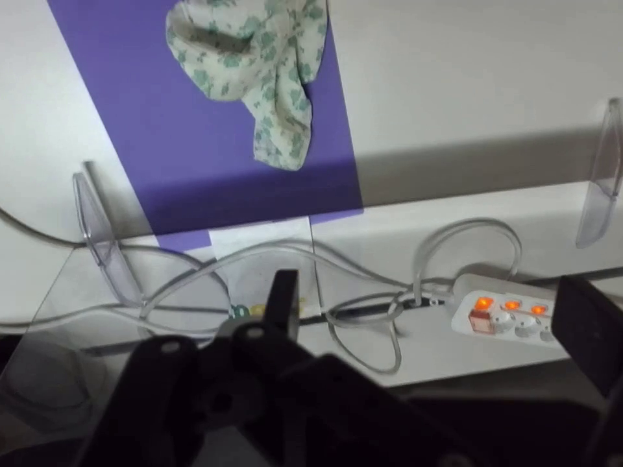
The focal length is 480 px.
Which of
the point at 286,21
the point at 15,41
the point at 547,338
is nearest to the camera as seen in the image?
the point at 286,21

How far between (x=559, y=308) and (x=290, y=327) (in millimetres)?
91

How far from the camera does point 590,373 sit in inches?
5.20

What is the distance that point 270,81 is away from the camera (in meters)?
0.474

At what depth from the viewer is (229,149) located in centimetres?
54.6

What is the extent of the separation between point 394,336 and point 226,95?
43.8cm

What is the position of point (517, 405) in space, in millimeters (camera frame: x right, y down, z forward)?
(41, 35, 93)

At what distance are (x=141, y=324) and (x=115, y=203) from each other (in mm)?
172

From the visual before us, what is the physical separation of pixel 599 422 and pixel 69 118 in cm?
55.9

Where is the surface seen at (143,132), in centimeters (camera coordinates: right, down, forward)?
(-18.2, -11.0, 53.1)

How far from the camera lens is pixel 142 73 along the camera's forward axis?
19.68 inches

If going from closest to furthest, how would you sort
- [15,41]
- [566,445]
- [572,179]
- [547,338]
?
[566,445] → [15,41] → [572,179] → [547,338]

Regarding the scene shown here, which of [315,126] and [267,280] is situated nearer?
[315,126]

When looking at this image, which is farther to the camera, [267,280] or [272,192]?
[267,280]

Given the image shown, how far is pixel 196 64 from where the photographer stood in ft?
1.321

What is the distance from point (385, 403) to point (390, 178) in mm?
507

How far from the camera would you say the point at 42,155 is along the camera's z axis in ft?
1.772

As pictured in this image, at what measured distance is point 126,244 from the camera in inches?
23.63

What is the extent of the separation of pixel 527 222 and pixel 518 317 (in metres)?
0.134

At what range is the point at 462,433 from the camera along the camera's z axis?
8.0cm

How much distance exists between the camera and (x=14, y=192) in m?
0.560

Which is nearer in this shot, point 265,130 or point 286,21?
point 286,21

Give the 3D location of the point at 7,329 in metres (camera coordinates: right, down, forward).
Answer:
(-0.398, 0.126, 0.651)
